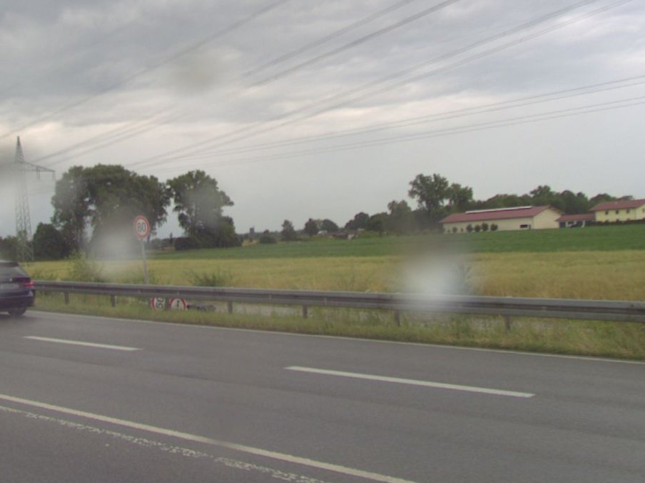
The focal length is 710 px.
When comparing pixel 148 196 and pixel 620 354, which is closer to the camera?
pixel 620 354

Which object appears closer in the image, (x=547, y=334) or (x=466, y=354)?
(x=466, y=354)

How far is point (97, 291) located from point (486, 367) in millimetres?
11446

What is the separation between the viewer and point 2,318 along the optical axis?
14.3m

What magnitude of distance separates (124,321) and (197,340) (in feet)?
15.7

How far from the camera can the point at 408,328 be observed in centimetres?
1311

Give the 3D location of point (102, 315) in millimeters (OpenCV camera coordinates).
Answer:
(-5470, 1810, 17076)

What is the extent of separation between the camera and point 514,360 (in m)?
10.6

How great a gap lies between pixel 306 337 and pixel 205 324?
111 inches

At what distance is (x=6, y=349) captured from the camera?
34.9 ft

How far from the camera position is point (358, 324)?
1386cm

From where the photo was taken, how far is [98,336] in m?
12.8

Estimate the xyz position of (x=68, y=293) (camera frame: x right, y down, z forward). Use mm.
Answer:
(-5559, 1115, 14906)

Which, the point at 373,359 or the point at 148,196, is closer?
the point at 373,359

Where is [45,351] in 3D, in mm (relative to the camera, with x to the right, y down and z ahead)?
(-4385, 1711, 10697)

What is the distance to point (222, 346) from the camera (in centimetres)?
1172

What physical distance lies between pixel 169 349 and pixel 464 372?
457 cm

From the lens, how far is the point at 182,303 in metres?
16.9

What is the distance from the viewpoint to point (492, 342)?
40.3 ft

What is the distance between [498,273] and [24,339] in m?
35.6

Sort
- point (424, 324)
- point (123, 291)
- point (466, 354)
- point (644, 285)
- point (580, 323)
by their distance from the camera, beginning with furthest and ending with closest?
point (644, 285) > point (123, 291) > point (424, 324) > point (580, 323) > point (466, 354)

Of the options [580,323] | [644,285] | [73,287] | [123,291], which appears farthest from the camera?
[644,285]

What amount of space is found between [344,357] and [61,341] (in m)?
5.19
